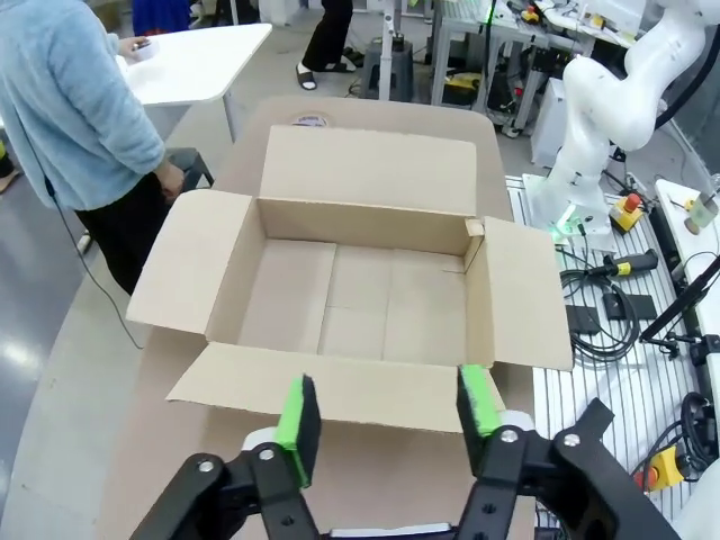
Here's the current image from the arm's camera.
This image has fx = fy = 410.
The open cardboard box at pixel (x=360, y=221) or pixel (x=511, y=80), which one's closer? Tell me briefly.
Should be the open cardboard box at pixel (x=360, y=221).

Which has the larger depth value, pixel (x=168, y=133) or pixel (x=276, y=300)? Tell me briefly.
pixel (x=168, y=133)

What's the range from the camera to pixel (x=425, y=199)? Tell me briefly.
Pixel (x=425, y=199) sits about 0.61 m away.

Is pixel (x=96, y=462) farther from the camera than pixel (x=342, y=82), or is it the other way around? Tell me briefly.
I think pixel (x=342, y=82).

